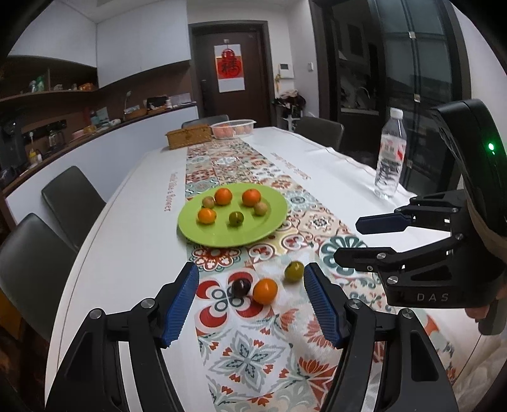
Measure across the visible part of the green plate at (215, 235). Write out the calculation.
Actual size ≈ 21.4 cm
Edges: (178, 225), (287, 205)
Apparent size = √((287 − 178)² + (225 − 205)²) = 111 px
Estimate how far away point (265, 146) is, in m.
0.830
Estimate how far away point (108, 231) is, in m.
0.397
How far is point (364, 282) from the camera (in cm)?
23.2
